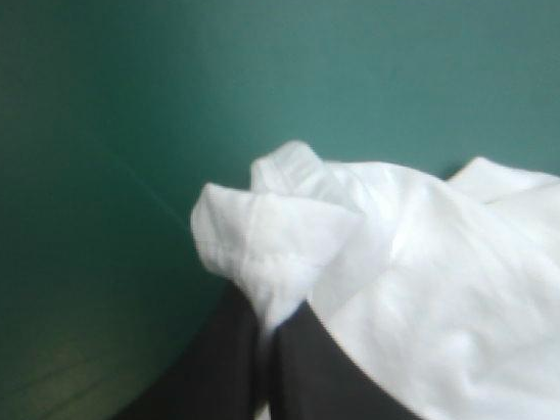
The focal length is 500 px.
**Question:** Tell which is farther away: the surface at (276, 324) or the surface at (446, 56). Format: JSON
**Answer:** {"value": "surface at (446, 56)"}

**Question:** distance from camera to the surface at (101, 418)? I need it in m. Format: JSON
**Answer:** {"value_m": 0.208}

**Question:** Tell me the distance from the viewpoint to the surface at (198, 173). I need it in m. Format: JSON
**Answer:** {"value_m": 0.211}

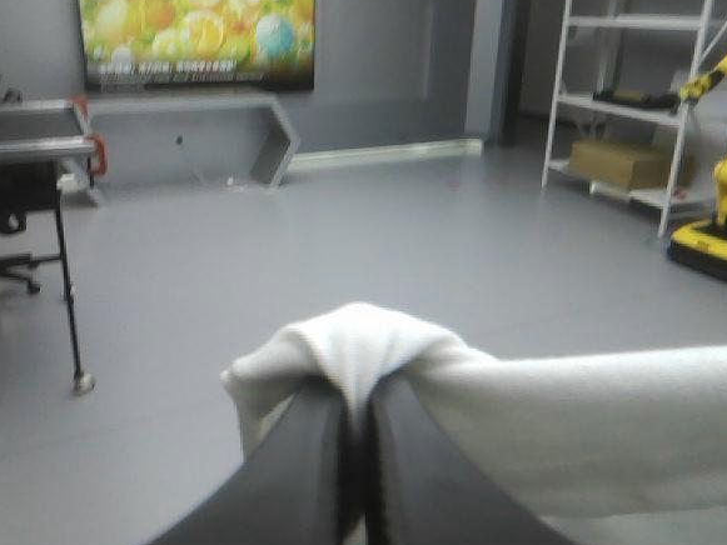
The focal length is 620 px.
**Question:** Tell which is farther away: the surface at (229, 140) or the surface at (334, 415). Format: JSON
**Answer:** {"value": "surface at (229, 140)"}

**Question:** distance from camera to the surface at (218, 449)? I need it in m. Format: JSON
**Answer:** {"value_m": 2.025}

**Question:** Tell me the distance from the viewpoint to the surface at (647, 68). I need it in m. Format: JSON
**Answer:** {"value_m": 5.024}

